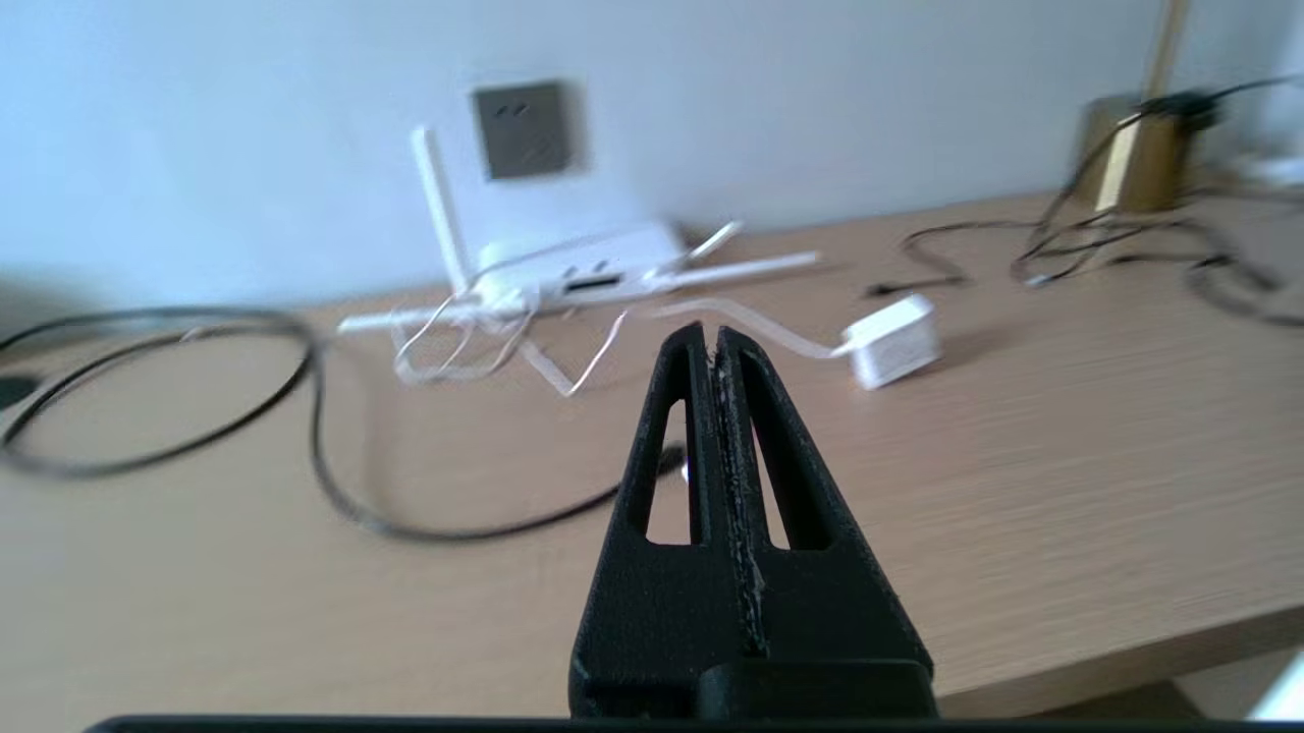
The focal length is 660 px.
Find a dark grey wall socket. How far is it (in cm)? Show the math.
Position in the image: (518, 110)
Edge pixels: (517, 86), (528, 175)
Size in the image = sqrt((528 - 517)**2 + (175 - 86)**2) = 90 px
Real size ~ 8.6 cm
Depth = focal length * real size / size in the image = 660 * 8.6 / 90 = 63.1 cm
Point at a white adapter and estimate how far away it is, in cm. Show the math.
Position in the image: (889, 344)
Edge pixels: (851, 362), (933, 322)
Size in the image = sqrt((933 - 851)**2 + (362 - 322)**2) = 91 px
Real size ~ 6.2 cm
Depth = focal length * real size / size in the image = 660 * 6.2 / 91 = 45.0 cm
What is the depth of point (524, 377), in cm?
53.0
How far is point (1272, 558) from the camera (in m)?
0.335
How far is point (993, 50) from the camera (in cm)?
70.5
